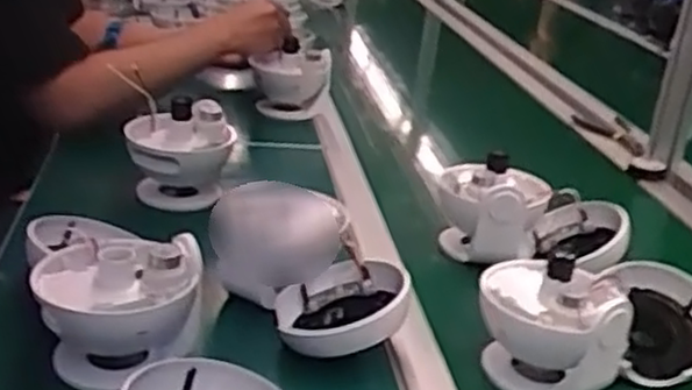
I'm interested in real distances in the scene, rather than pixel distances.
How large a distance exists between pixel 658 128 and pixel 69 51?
0.83 meters

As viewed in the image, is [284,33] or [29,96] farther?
[284,33]

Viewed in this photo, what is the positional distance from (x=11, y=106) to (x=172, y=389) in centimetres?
70.5

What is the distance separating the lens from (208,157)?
923 mm

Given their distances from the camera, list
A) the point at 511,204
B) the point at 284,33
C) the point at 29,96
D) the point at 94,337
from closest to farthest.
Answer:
1. the point at 94,337
2. the point at 511,204
3. the point at 29,96
4. the point at 284,33

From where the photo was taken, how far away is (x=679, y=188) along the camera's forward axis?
1.20 metres

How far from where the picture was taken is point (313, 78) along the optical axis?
1.26 meters

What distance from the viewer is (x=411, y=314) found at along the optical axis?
0.71 metres

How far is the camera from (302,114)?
1280mm

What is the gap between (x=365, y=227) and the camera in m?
1.06

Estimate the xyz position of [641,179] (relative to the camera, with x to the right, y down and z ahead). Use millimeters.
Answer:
(419, -21, 1214)

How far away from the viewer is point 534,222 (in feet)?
2.90

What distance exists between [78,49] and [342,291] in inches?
22.80

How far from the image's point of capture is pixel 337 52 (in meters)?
1.65

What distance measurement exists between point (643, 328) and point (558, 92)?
0.84 meters

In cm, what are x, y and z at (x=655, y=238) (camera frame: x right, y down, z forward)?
(43.1, 6.0, 119.1)

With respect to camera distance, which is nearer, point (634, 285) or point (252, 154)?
point (634, 285)

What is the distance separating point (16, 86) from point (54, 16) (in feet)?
0.36

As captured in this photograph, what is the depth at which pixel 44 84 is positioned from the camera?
1105 mm

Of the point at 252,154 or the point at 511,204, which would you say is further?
the point at 252,154

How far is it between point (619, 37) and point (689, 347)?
1.70 m

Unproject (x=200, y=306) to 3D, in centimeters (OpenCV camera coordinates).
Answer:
(-12.4, 9.6, 74.1)

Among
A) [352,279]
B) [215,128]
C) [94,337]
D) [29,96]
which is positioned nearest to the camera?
[94,337]
